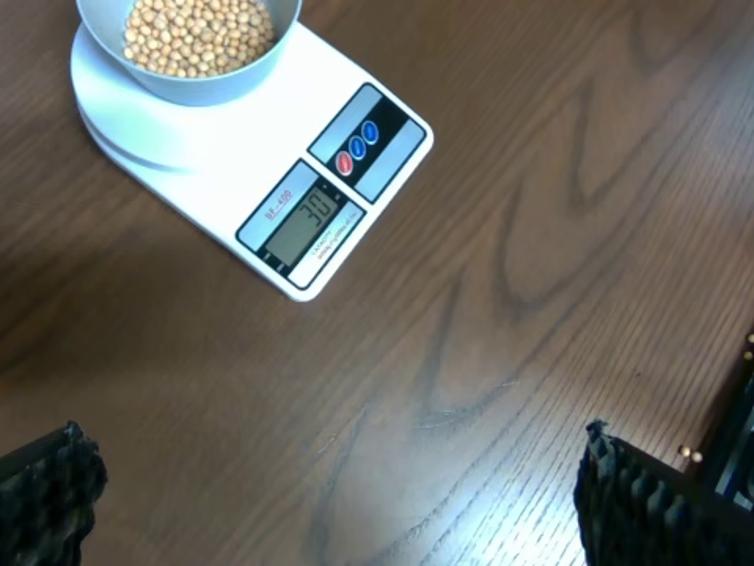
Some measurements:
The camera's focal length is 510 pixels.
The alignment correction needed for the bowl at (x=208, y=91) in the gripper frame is 7.3 cm left and 4.4 cm up.
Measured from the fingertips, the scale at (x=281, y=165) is 25.4 cm away.
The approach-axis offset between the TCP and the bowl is 22.4 cm.
